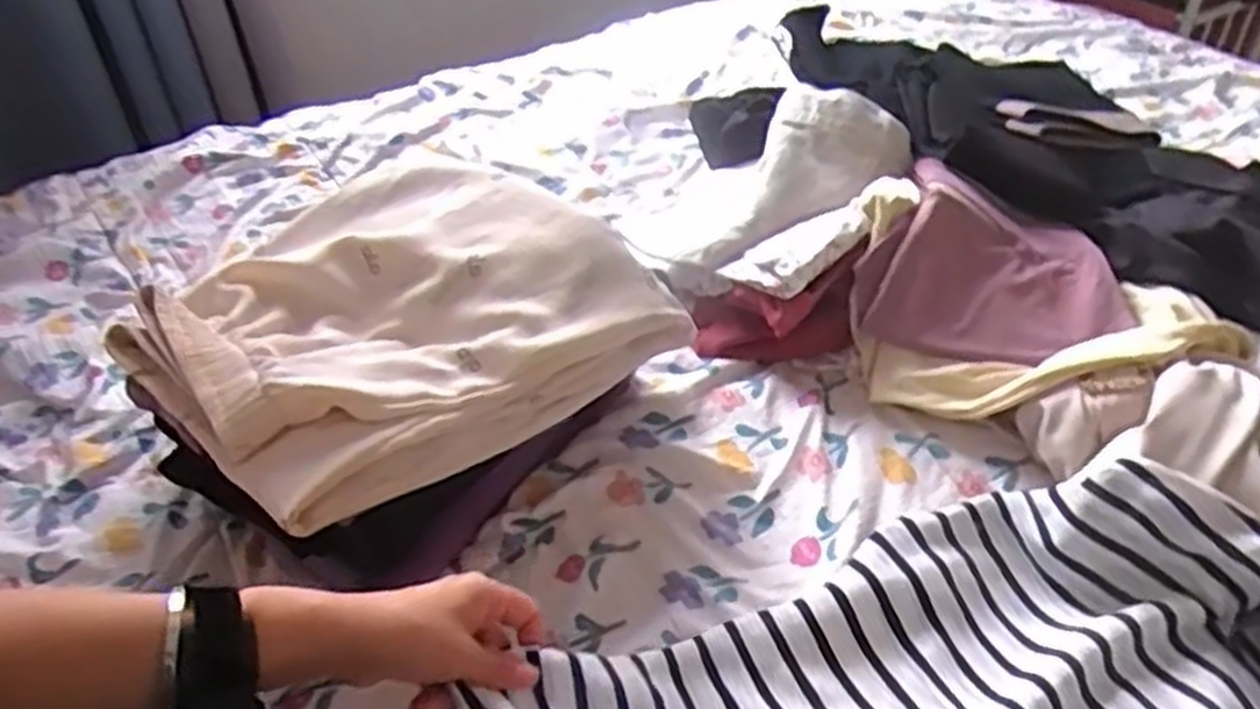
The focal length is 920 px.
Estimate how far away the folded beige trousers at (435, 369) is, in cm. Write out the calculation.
Endpoints: (193, 440), (603, 224)
Actual size ≈ 34.7 cm
Apparent size = √((603 - 193)² + (440 - 224)²) = 463 px
Distance from the camera = focal length · actual size / apparent size = 920 · 34.7 / 463 = 69.0 cm
